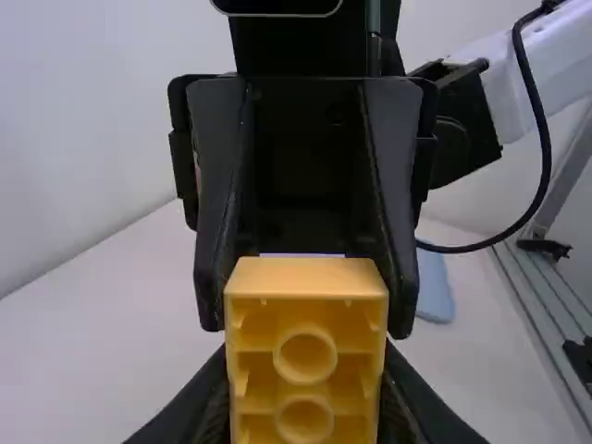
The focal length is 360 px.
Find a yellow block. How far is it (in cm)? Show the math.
Position in the image: (307, 316)
Edges: (227, 350), (384, 350)
Size in the image = 384 - 227 = 157 px
Physical size ≈ 3.1 cm
Distance = focal length · physical size / size in the image = 360 · 3.1 / 157 = 7.1 cm
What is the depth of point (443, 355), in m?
0.486
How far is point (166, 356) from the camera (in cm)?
38.7
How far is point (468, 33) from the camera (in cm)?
72.3
